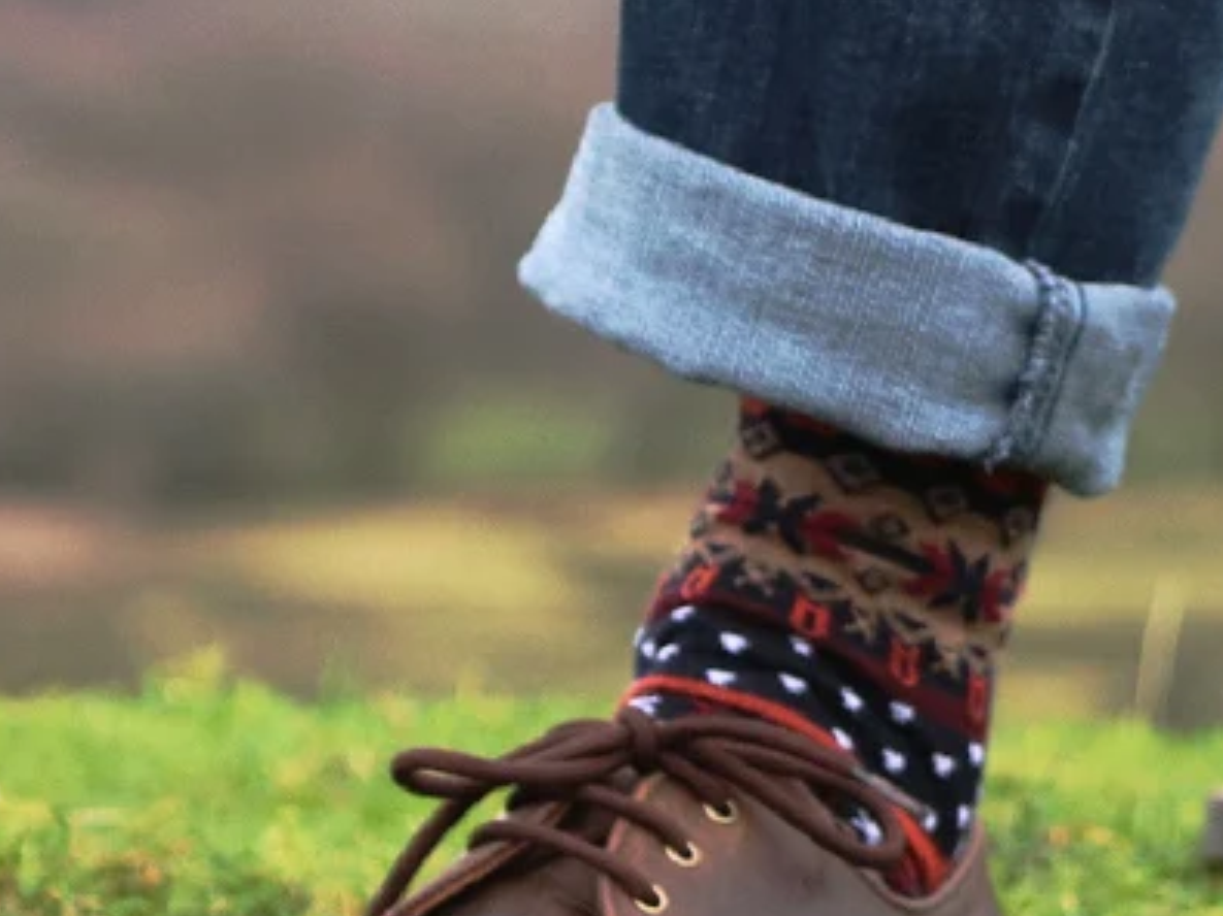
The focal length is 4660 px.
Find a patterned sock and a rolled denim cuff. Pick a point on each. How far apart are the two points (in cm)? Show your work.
Patterned sock: at (853, 604), depth ≈ 112.4 cm
Rolled denim cuff: at (846, 311), depth ≈ 107.7 cm
Offset in the image plane ≈ 6.9 cm
Depth offset = 112.4 - 107.7 = 4.7 cm
Distance = √(offset in the image plane² + depth offset²) = √(6.9² + 4.7²) = 8.3 cm
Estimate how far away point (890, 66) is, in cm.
108.0
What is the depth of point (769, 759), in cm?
110.6
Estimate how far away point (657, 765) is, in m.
1.098
